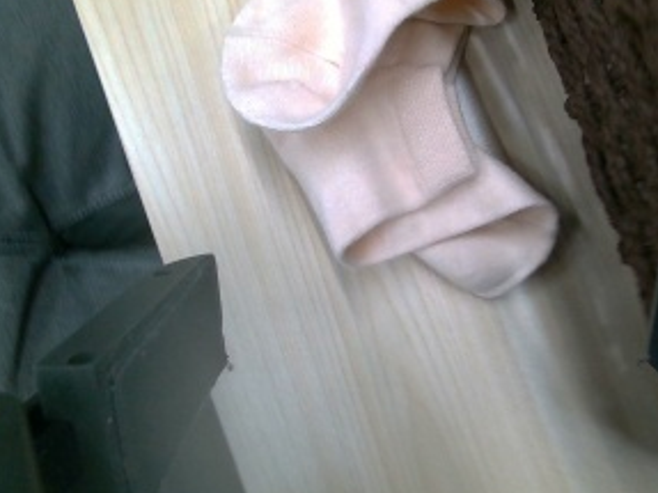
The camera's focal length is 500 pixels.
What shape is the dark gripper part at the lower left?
It is blocky, with flat sides and straight edges.
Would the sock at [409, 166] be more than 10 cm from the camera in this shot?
Yes
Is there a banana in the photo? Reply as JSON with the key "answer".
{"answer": "no"}
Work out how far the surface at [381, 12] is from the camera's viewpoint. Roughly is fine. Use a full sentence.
As far as I can tell, the surface at [381, 12] is 15 cm from the camera.
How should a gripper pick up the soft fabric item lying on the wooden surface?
Pinch a fold and lift gently
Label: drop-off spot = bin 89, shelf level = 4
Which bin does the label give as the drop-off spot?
The drop-off spot is bin 89.
